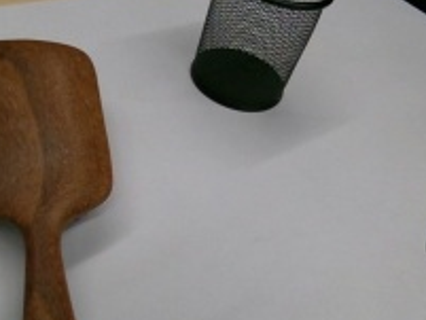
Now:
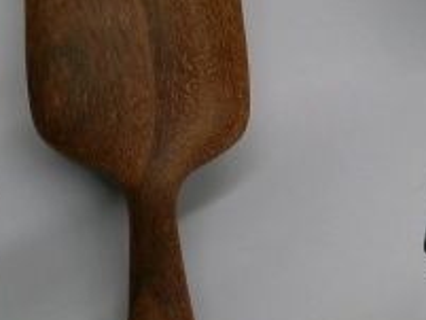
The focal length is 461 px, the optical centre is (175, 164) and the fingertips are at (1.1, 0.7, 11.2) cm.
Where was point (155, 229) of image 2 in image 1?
[43, 252]
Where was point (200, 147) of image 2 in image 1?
[75, 198]
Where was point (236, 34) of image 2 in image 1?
[99, 135]
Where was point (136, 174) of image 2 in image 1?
[29, 216]
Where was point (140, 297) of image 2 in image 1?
[32, 300]
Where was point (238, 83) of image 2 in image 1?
[101, 162]
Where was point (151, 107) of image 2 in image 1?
[39, 173]
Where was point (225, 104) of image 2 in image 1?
[92, 173]
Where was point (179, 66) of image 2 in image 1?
[59, 150]
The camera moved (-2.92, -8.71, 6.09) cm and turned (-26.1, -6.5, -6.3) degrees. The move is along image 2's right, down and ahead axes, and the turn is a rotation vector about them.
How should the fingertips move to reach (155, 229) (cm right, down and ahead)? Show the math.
In image 1: (43, 252)
Lens distortion: small
With the camera's turn undone = (43, 252) rotated by (26.1, 6.5, 6.3) degrees = (99, 26)
Disparity in y = 26 − 229 = -203 px
Pixels from centre = 26 − 164 = -138 px
Depth = (focal length × move down − pixels from centre × move ahead) ÷ disparity = (461 × (-8.71) − (-138) × 6.09) ÷ (-203) = (-4015.31 − (-840.42)) ÷ (-203) = -3174.89 ÷ (-203) = 15.6 cm
Right of the camera = (x − centre x) × depth ÷ focal length = (155 − 175) × 15.6 ÷ 461 = -0.7 cm
Down from the camera = (y − centre y) × depth ÷ focal length = (229 − 164) × 15.6 ÷ 461 = 2.2 cm
From the fingertips = (right, down, depth) − fingertips = (-0.7, 2.2, 15.6) − (1.1, 0.7, 11.2) = (-1.8, 1.5, 4.4) cm
If I closed now, would that point be between the fingertips? no
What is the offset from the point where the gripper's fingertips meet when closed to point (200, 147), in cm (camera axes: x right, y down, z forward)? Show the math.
In image 1: (75, 198)
Lens distortion: small
With the camera's turn undone = (75, 198) rotated by (26.1, 6.5, 6.3) degrees = (133, -29)
Disparity in y = -29 − 147 = -176 px
Pixels from centre = -29 − 164 = -193 px
Depth = (focal length × move down − pixels from centre × move ahead) ÷ disparity = (461 × (-8.71) − (-193) × 6.09) ÷ (-176) = (-4015.31 − (-1175.37)) ÷ (-176) = -2839.94 ÷ (-176) = 16.1 cm
Right of the camera = (x − centre x) × depth ÷ focal length = (200 − 175) × 16.1 ÷ 461 = 0.9 cm
Down from the camera = (y − centre y) × depth ÷ focal length = (147 − 164) × 16.1 ÷ 461 = -0.6 cm
From the fingertips = (right, down, depth) − fingertips = (0.9, -0.6, 16.1) − (1.1, 0.7, 11.2) = (-0.2, -1.3, 4.9) cm
If I closed now, would that point be between the fingertips? no
